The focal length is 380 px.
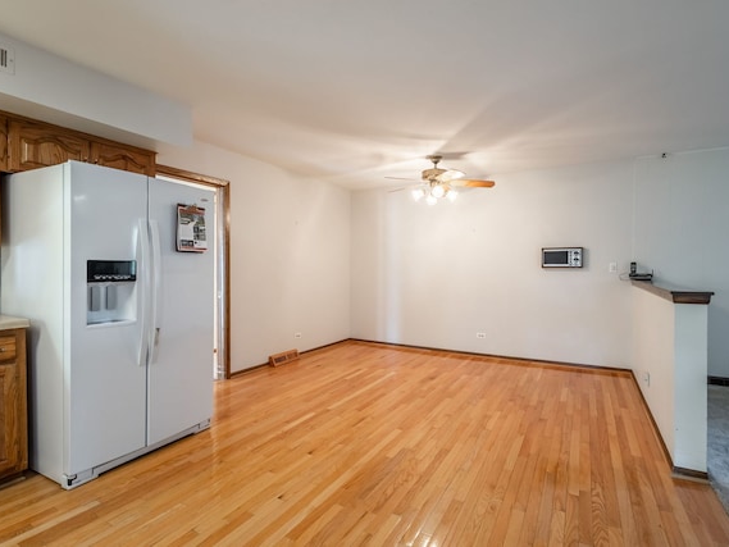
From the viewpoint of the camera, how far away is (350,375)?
4533 millimetres

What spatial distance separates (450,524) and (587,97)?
312cm

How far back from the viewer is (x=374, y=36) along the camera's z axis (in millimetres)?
2208

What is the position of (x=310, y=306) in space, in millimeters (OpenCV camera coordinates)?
(-813, 508, 5785)

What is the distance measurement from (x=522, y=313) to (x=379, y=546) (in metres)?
4.08

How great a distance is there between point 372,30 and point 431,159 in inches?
96.6

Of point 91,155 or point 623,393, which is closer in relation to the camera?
point 91,155

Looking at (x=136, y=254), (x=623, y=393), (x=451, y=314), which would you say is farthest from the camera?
(x=451, y=314)

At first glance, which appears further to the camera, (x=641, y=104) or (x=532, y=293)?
(x=532, y=293)

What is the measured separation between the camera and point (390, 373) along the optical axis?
15.2 feet

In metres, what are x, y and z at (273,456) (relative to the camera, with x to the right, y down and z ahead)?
(-0.62, 1.26, 2.62)

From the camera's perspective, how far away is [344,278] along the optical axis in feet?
21.4

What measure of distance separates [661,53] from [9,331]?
14.1 feet

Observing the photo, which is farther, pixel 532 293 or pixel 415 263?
pixel 415 263

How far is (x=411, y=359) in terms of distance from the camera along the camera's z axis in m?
5.34

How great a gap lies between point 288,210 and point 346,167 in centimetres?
102

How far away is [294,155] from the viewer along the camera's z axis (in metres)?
4.55

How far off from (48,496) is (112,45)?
267 cm

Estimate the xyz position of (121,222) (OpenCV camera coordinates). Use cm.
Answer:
(-157, -33, 249)

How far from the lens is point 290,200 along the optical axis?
5330 millimetres

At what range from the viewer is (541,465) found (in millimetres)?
2475

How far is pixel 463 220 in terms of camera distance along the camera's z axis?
5.57 meters

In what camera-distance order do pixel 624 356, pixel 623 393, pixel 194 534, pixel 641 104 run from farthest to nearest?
1. pixel 624 356
2. pixel 623 393
3. pixel 641 104
4. pixel 194 534
